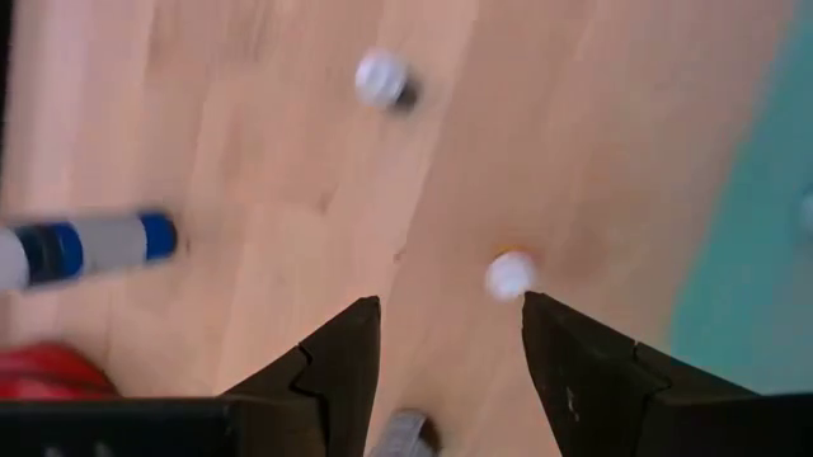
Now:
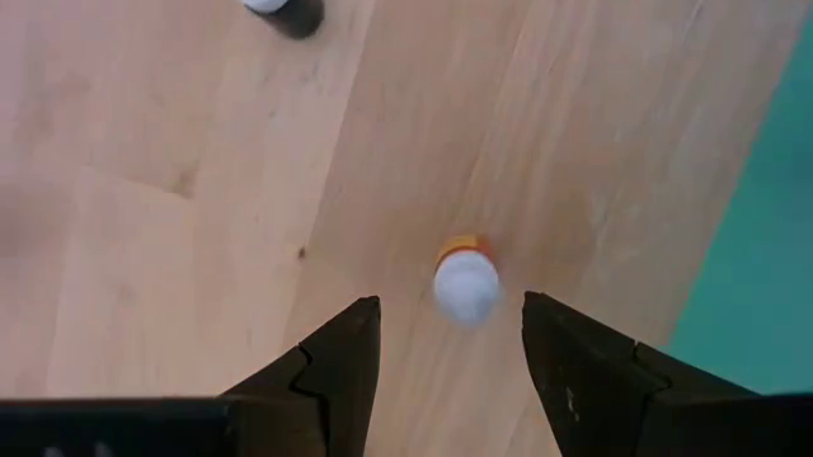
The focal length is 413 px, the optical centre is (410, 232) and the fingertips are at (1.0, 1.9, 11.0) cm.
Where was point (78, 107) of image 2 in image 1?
[259, 155]
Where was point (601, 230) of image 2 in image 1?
[614, 248]
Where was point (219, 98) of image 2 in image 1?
[348, 149]
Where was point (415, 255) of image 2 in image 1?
[476, 260]
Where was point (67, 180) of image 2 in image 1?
[249, 202]
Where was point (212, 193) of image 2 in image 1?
[340, 212]
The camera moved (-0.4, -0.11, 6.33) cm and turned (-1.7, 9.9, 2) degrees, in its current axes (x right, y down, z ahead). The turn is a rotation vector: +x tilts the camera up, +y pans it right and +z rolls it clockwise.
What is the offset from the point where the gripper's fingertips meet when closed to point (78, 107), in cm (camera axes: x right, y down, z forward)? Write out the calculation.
In image 1: (259, 155)
Lens distortion: small
With the camera's turn undone = (259, 155) rotated by (1.7, -9.9, -2) degrees = (167, 142)
Disparity in x = 167 - 78 = 89 px
Pixels from centre = 167 - 410 = -243 px
Depth = (focal length * move right - pixels from centre * move ahead) / disparity = (413 * (-0.4) - (-243) * 6.33) / 89 = (-165.2 - (-1538.19)) / 89 = 1372.99 / 89 = 15.4 cm
Right of the camera ~ -12.6 cm
Down from the camera ~ -4.8 cm
Offset = (right, down, depth) - fingertips = (-12.6, -4.8, 15.4) - (1.0, 1.9, 11.0) = (-13.6, -6.7, 4.4) cm
Would the fingertips close on that exact spot? no
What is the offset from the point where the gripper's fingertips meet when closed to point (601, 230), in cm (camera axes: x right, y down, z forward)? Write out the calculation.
In image 1: (614, 248)
Lens distortion: small
With the camera's turn undone = (614, 248) rotated by (1.7, -9.9, -2) degrees = (532, 230)
Disparity in x = 532 - 601 = -69 px
Pixels from centre = 532 - 410 = 122 px
Depth = (focal length * move right - pixels from centre * move ahead) / disparity = (413 * (-0.4) - 122 * 6.33) / (-69) = (-165.2 - 772.26) / (-69) = -937.46 / (-69) = 13.6 cm
Right of the camera = (x - centre x) * depth / focal length = (601 - 410) * 13.6 / 413 = 6.3 cm
Down from the camera = (y - centre y) * depth / focal length = (230 - 232) * 13.6 / 413 = -0.1 cm
Offset = (right, down, depth) - fingertips = (6.3, -0.1, 13.6) - (1.0, 1.9, 11.0) = (5.3, -2.0, 2.6) cm
Would the fingertips close on that exact spot? no
